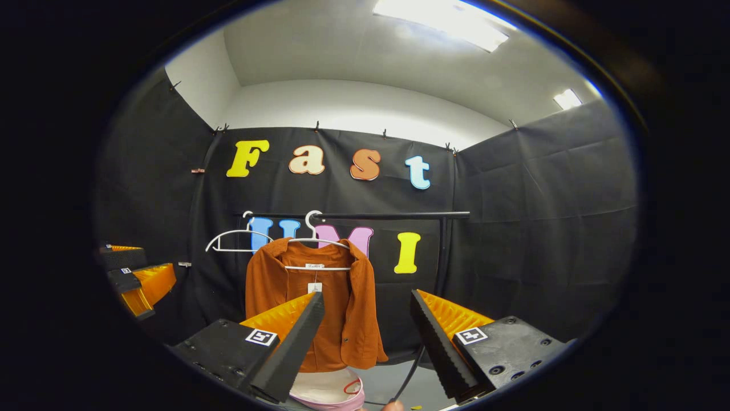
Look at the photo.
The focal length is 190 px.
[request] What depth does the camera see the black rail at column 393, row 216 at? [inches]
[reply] About 16.2 in from the camera.
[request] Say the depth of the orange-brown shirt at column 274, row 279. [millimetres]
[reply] The camera is 422 mm from the orange-brown shirt at column 274, row 279.
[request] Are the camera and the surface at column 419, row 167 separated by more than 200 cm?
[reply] No
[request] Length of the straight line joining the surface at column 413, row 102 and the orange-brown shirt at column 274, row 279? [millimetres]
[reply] approx 2134 mm
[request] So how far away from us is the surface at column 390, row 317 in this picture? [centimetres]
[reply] Estimated at 96.4 cm.
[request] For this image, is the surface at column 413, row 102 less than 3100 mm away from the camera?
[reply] Yes
